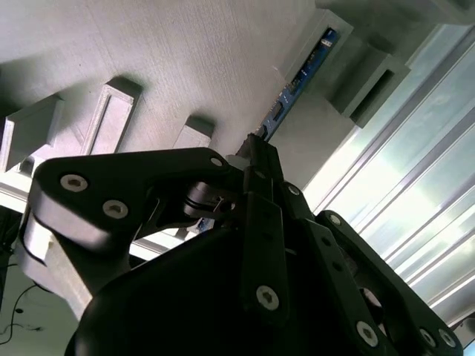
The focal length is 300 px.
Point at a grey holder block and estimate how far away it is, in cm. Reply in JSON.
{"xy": [380, 72], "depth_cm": 13.9}
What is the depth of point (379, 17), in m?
0.149
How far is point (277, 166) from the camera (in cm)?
14.5
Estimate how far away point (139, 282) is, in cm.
6.4
